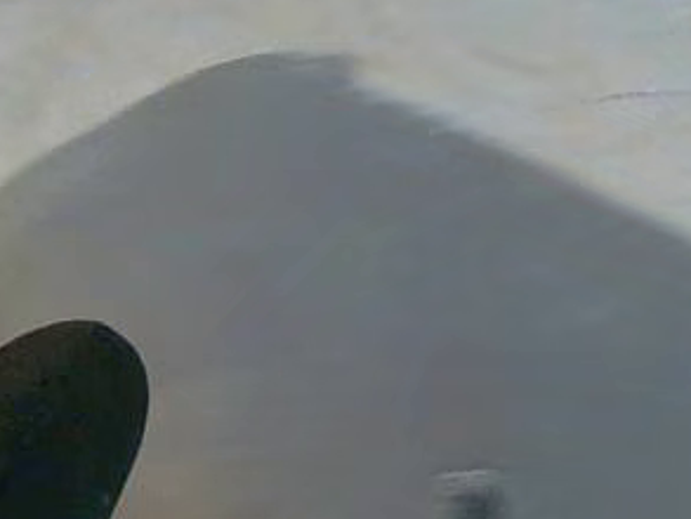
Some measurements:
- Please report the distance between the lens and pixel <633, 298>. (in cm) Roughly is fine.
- 28 cm
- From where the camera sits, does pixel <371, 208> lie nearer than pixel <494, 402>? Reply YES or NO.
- NO
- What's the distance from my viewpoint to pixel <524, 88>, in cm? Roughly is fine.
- 70 cm
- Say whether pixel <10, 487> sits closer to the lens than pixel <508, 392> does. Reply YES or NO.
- YES
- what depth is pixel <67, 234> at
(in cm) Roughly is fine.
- 36 cm
